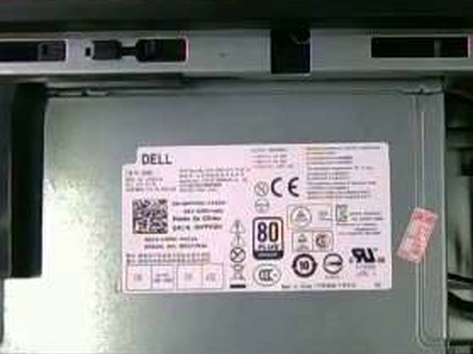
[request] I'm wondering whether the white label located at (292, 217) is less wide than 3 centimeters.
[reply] No
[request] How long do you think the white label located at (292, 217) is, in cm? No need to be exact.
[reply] ~8 centimeters
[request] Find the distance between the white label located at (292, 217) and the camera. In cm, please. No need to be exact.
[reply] ~19 centimeters
